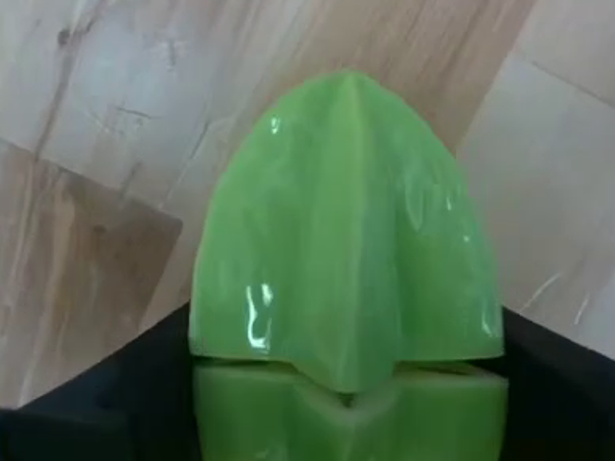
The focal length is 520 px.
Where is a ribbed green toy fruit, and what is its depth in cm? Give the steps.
Pixel: (347, 294)
Edges: (193, 288), (492, 285)
Span in pixels = √((492 - 193)² + (288 - 285)²) = 299 px
Actual span ≈ 4.5 cm
Depth = focal length · actual span / span in pixels = 520 · 4.5 / 299 = 7.8 cm
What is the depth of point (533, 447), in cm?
7.2
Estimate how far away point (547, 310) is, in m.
0.111
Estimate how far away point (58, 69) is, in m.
0.099
